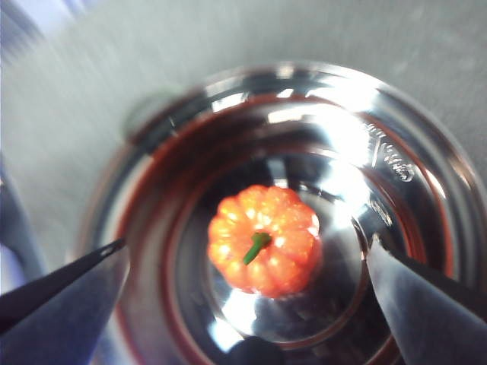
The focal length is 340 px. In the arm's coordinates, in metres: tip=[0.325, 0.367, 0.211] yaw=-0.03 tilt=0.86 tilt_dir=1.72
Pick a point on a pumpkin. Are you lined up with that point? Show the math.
Pumpkin: at (264, 239)
Where the gripper would land if lowered vertically: (276, 289)
Error right in the picture ≈ -0.005 m
Error up in the picture ≈ 0.028 m
Picture right, in the arm's axes = (cos(yaw), sin(yaw)) = (cos(-0.03), sin(-0.03)) = (1.000, -0.030)
Picture up, in the arm's axes = (-sin(yaw), cos(yaw)) = (0.030, 1.000)
Move = error right × picture right + error up × picture up = -0.005 × (1.000, -0.030) + 0.028 × (0.030, 1.000) = (-0.004, 0.028) m
Target = tip + move = (0.325, 0.367) + (-0.004, 0.028) = (0.321, 0.395) m
Distance to move = √((-0.004)² + 0.028²) = 0.028 m
Lined up (within 0.02 m)? 0.028 ≥ 0.02, so no
